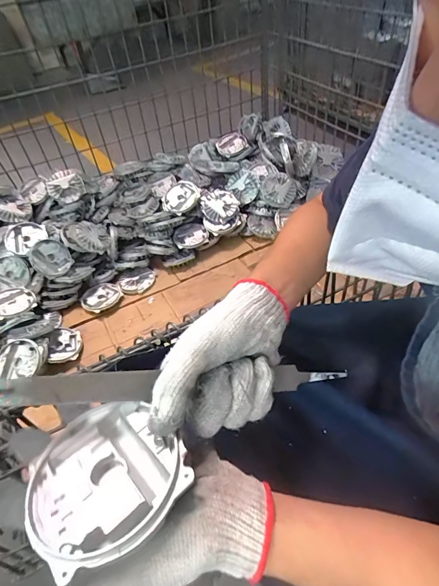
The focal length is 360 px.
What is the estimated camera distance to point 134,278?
1037mm

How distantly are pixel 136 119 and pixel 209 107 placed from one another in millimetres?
273

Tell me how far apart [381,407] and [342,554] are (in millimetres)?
229

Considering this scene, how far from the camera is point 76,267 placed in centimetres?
102.8

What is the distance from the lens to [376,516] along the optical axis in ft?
0.959

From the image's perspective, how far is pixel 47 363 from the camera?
2.835 ft

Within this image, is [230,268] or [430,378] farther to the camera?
[230,268]

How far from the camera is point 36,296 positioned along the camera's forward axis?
972mm

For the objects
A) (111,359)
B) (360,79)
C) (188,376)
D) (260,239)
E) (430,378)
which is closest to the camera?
(188,376)

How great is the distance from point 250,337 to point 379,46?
183.9 cm

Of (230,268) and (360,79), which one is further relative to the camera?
(360,79)

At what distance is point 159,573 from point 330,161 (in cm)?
112.7

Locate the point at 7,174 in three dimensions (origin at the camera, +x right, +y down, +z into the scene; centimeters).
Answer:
(-69.6, -39.1, 116.8)

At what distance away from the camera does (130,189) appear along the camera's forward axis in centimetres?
122.8

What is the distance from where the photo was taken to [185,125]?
1269 mm

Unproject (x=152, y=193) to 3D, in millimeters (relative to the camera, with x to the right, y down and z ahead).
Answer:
(-227, -340, 1212)

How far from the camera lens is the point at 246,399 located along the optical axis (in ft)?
0.945

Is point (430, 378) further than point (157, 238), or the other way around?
point (157, 238)

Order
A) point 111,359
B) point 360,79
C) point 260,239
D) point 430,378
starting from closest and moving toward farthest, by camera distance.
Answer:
point 430,378 < point 111,359 < point 260,239 < point 360,79

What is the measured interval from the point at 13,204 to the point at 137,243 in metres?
0.411

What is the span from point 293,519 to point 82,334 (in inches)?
31.15

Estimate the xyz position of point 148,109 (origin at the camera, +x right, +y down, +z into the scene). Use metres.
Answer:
(-0.234, -0.609, 1.178)

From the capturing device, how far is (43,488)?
0.249 m
